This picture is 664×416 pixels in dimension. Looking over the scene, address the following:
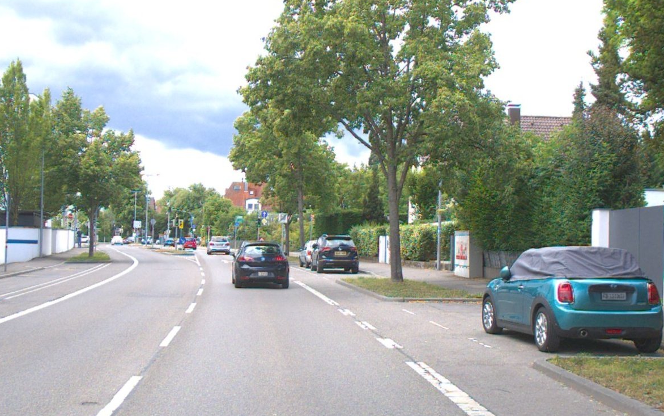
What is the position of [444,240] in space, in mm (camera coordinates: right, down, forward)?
(4815, 1324, 39368)

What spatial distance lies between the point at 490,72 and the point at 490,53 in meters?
0.58

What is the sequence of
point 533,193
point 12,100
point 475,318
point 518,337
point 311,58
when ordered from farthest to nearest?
point 12,100 → point 533,193 → point 311,58 → point 475,318 → point 518,337

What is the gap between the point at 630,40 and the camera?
16200 mm

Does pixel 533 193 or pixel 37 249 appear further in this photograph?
pixel 37 249

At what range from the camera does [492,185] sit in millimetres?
31093

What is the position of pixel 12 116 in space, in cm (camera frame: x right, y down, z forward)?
(-1763, -480, 4996)

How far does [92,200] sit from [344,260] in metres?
20.4

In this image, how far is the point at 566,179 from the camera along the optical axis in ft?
79.7

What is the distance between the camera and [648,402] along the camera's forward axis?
27.3ft

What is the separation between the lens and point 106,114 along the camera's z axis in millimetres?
54656

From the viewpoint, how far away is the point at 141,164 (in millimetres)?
53560

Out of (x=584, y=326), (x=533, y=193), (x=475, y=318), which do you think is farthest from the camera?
(x=533, y=193)

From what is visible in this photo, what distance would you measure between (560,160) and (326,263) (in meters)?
17.0

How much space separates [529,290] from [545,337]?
0.90m

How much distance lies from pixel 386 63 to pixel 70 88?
103 feet

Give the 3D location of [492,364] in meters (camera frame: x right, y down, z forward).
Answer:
(2.00, 1.87, 11.49)

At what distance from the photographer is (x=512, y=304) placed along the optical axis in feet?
47.7

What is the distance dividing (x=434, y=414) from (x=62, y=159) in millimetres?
48371

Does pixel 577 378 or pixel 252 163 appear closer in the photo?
pixel 577 378

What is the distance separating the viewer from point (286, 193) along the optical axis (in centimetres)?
5569

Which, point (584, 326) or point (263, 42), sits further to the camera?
point (263, 42)

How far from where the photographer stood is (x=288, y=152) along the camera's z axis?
5051cm
